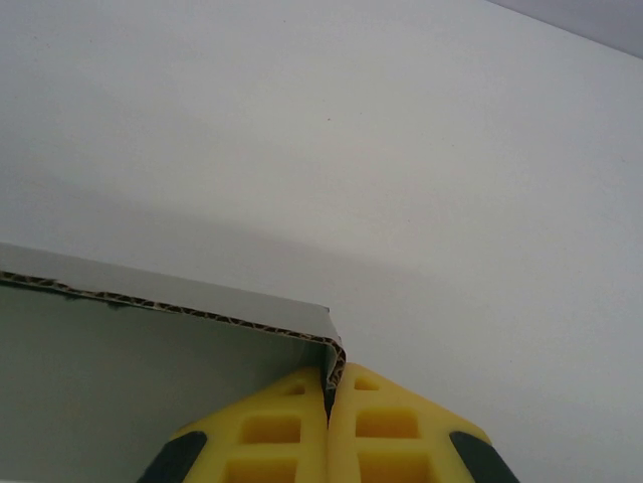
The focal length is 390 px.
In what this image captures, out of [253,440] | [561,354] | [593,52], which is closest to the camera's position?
[253,440]

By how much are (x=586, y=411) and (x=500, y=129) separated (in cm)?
21.3

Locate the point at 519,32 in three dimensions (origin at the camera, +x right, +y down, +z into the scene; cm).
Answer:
(20.1, -21.3, 39.8)

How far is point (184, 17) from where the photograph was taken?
1.005ft

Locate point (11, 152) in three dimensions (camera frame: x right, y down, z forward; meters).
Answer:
(-0.181, -0.051, 0.225)

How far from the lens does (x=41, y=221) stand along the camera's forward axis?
210 millimetres

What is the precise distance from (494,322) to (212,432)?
0.213 metres

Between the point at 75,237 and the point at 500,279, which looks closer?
the point at 75,237

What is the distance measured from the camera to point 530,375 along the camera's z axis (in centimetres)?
22.6

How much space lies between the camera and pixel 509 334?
236mm

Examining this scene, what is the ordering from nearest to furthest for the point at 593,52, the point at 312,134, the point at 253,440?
1. the point at 253,440
2. the point at 312,134
3. the point at 593,52

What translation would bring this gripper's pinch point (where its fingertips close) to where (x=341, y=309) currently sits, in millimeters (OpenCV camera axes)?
(9, 3, 129)

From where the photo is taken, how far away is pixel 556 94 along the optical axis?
359 millimetres

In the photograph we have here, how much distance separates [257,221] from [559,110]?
0.294 metres

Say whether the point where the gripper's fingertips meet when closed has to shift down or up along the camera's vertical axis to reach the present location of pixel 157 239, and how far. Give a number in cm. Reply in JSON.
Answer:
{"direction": "up", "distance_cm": 3.6}

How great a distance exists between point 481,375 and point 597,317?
3.89 inches

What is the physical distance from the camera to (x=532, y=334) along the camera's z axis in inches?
9.42

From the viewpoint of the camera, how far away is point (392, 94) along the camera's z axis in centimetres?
31.4

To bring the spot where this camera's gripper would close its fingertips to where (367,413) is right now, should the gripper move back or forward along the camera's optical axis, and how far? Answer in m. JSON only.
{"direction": "back", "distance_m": 0.022}

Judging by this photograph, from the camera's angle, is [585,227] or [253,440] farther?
[585,227]

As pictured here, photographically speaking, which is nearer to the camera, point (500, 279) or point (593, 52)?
point (500, 279)

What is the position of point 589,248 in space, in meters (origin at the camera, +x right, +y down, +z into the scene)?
(0.191, 0.005, 0.280)

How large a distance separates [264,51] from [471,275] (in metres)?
0.228

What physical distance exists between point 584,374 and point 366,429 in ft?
0.732

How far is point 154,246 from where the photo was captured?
21.7 cm

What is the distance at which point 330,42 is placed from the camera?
0.328 m

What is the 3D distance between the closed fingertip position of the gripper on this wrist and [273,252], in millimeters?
143
